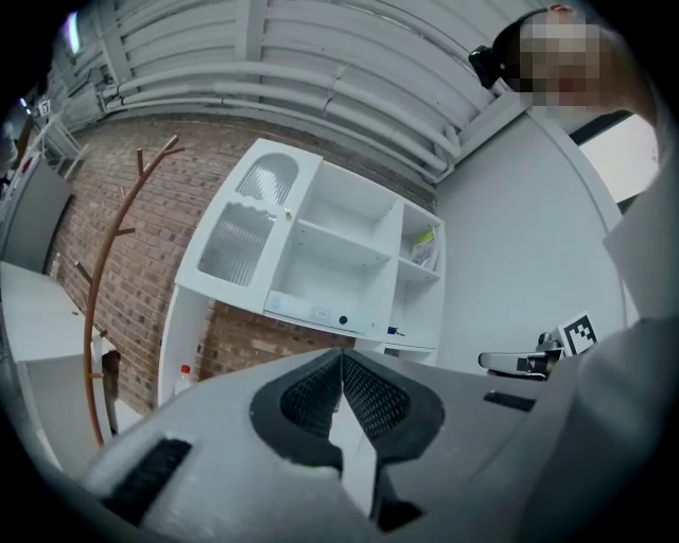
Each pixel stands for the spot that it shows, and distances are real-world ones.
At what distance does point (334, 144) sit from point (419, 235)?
3.146ft

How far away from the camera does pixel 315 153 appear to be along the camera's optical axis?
3.266 ft

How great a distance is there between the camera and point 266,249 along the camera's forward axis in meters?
0.453

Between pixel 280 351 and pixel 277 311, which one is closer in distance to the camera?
pixel 277 311

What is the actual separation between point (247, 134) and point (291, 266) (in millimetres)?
1100

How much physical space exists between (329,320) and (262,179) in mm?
541

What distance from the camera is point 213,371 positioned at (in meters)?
0.569

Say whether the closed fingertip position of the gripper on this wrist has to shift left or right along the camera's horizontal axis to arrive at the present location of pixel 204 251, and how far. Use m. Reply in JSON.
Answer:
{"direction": "left", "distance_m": 0.420}

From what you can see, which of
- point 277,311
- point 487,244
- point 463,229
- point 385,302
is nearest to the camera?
point 277,311

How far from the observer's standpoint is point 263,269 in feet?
1.442

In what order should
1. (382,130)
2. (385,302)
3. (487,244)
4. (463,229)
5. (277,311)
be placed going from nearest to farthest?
(277,311), (385,302), (487,244), (382,130), (463,229)

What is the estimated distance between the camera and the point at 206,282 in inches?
15.11

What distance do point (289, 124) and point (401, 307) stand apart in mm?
1572

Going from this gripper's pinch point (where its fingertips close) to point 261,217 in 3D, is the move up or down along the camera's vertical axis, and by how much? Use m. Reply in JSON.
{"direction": "up", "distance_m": 0.222}

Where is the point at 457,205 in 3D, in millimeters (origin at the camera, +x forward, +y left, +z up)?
(1049, -938, 517)

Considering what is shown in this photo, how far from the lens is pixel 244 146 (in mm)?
840

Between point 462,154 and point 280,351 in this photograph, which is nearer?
point 280,351

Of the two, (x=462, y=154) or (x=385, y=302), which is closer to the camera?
(x=385, y=302)

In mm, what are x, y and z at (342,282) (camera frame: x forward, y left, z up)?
(768, -13, -60)

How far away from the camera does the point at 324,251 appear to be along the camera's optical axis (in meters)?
0.713

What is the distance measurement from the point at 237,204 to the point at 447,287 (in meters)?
1.238

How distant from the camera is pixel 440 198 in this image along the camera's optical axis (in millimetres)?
1251

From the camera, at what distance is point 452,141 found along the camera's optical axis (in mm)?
875

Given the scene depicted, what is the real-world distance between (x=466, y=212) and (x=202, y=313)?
168.5 centimetres

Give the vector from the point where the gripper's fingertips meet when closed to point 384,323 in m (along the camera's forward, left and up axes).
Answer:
(0.425, -0.150, -0.136)

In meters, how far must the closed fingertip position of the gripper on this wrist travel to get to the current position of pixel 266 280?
0.392

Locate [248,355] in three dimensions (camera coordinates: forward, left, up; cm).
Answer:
(64.0, 42.6, -40.3)
